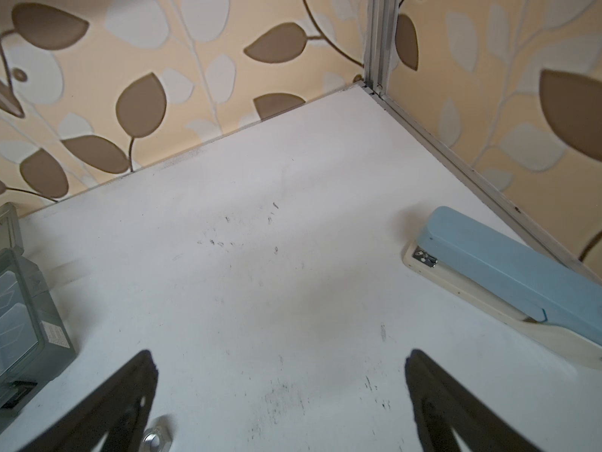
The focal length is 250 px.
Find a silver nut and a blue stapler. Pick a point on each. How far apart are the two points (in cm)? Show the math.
Silver nut: at (155, 438), depth ≈ 22.9 cm
Blue stapler: at (536, 295), depth ≈ 18.8 cm
Difference in the image plane ≈ 33.2 cm
Depth difference = 22.9 - 18.8 = 4.1 cm
Total distance = sqrt(difference in the image plane^2 + depth difference^2) = sqrt(33.2^2 + 4.1^2) = 33.5 cm
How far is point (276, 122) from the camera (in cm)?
47.7
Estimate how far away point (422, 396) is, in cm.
8.9
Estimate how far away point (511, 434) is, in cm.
6.2
